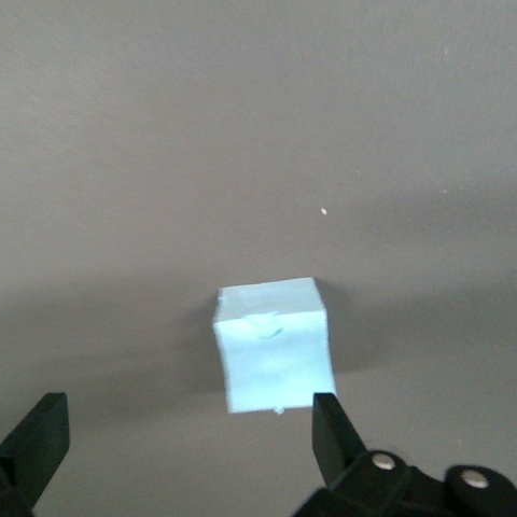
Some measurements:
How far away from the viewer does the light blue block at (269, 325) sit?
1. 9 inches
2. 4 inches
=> 1
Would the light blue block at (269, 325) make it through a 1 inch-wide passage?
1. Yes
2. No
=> 2
